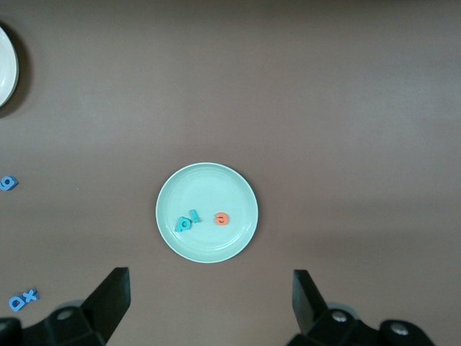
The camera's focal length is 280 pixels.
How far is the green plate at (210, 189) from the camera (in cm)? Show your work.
Actual span ≈ 19.8 cm
Edges: (155, 212), (257, 212)
Span in pixels = 257 - 155 = 102 px
Distance = focal length * actual span / span in pixels = 280 * 19.8 / 102 = 54.4 cm
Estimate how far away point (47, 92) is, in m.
0.554
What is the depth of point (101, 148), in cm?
56.1
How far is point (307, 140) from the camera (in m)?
0.542
